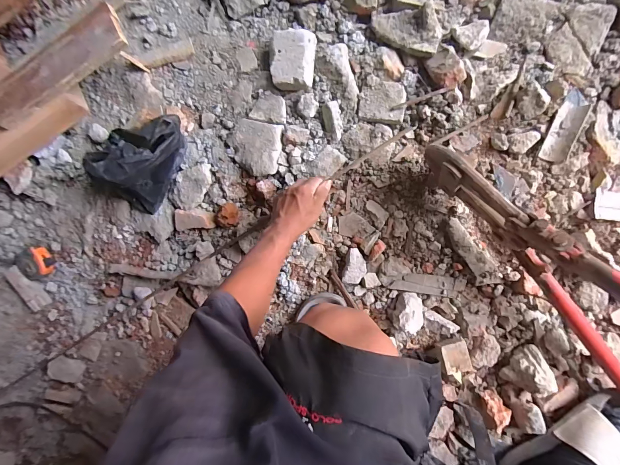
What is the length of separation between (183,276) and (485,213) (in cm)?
56.3

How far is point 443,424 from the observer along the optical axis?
602mm

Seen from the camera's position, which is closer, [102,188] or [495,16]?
[495,16]

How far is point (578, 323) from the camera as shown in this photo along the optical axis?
49.0 cm

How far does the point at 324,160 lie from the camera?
57.0 cm

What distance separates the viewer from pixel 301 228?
0.486 m

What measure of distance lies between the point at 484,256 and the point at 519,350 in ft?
0.641

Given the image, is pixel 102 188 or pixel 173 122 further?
pixel 102 188

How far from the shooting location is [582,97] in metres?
0.516

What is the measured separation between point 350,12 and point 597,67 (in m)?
0.440

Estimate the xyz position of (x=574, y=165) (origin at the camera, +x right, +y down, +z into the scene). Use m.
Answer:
(0.457, -0.115, 0.526)

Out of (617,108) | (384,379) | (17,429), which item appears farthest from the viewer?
(17,429)

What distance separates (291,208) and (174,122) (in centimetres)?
26.2

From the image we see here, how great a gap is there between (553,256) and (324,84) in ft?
1.490

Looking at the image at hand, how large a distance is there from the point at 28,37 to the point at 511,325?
110.1 centimetres

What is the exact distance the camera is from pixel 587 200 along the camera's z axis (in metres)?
0.528

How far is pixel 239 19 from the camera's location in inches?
23.88

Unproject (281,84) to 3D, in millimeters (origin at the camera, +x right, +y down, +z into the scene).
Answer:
(-52, -270, 555)

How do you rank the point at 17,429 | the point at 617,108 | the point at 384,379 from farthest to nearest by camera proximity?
the point at 17,429 → the point at 617,108 → the point at 384,379

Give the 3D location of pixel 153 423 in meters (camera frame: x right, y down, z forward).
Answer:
(-0.111, 0.135, 0.216)

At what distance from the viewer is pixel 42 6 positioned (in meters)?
0.599

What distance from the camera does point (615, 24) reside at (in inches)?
20.12

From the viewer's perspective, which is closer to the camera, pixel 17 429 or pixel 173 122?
pixel 173 122
